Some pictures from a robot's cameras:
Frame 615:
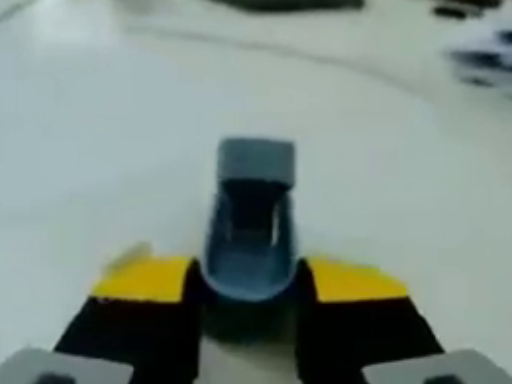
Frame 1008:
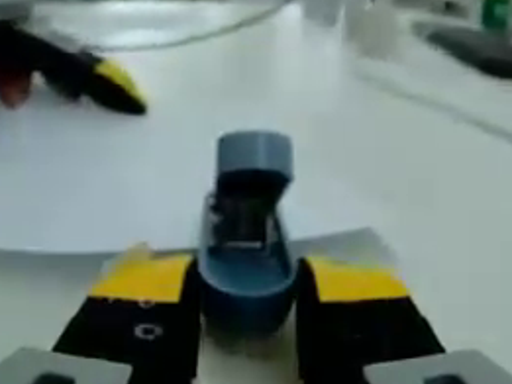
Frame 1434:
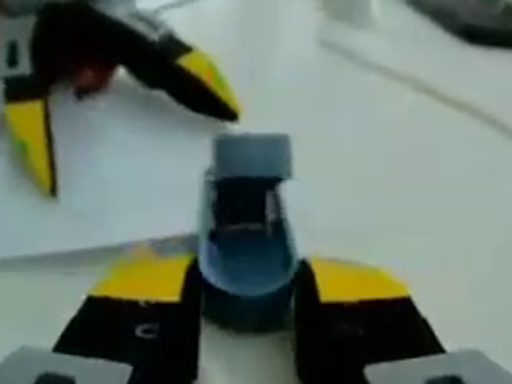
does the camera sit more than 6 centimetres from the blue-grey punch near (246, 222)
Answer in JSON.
{"estimate": true}
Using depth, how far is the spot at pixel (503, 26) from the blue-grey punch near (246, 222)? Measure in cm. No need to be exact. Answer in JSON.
{"estimate_cm": 46}
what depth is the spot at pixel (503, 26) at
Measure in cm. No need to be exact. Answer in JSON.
{"estimate_cm": 41}
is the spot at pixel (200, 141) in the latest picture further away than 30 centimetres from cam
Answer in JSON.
{"estimate": false}
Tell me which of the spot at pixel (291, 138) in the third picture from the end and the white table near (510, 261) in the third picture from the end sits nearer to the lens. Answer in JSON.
{"estimate": "white table near (510, 261) in the third picture from the end"}
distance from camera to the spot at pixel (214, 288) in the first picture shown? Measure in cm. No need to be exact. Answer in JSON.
{"estimate_cm": 11}
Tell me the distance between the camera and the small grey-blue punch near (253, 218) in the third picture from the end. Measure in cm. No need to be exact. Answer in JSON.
{"estimate_cm": 13}
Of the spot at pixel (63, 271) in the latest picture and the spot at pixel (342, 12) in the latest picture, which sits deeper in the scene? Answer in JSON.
{"estimate": "spot at pixel (342, 12) in the latest picture"}
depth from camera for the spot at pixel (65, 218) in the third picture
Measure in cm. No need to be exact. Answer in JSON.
{"estimate_cm": 16}
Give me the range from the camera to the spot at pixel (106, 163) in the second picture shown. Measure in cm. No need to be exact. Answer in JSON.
{"estimate_cm": 22}
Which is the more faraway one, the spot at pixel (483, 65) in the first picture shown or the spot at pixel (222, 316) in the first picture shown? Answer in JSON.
{"estimate": "spot at pixel (483, 65) in the first picture shown"}
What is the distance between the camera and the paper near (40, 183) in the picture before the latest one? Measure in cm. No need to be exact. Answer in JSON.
{"estimate_cm": 19}
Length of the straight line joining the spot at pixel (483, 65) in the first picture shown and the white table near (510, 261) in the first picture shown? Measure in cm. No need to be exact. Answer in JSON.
{"estimate_cm": 29}
